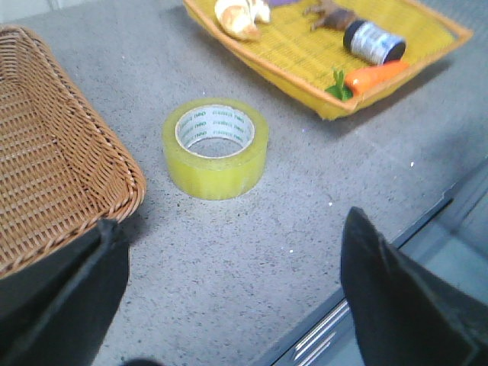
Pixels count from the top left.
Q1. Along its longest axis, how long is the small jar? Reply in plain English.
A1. Measured end to end, the small jar is approximately 8.6 cm.

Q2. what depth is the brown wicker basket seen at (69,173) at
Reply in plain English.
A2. The distance between the lens and the brown wicker basket seen at (69,173) is 38.0 cm.

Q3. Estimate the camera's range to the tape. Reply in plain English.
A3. Looking through the camera, the tape is about 36.0 cm away.

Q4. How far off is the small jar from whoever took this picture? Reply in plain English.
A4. From the viewpoint of this photo, the small jar is 52.8 cm away.

